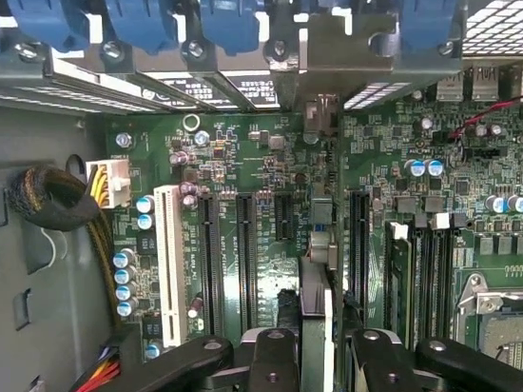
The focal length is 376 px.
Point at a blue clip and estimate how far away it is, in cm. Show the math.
Pixel: (138, 13)
Opposite edges: (111, 24), (169, 10)
Apparent size = sqrt((169 - 111)^2 + (24 - 10)^2) = 60 px
Actual size: about 1.2 cm
Depth = focal length * actual size / apparent size = 376 * 1.2 / 60 = 7.5 cm
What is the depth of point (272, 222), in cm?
20.6
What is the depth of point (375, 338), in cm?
10.3
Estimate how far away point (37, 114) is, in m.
0.157
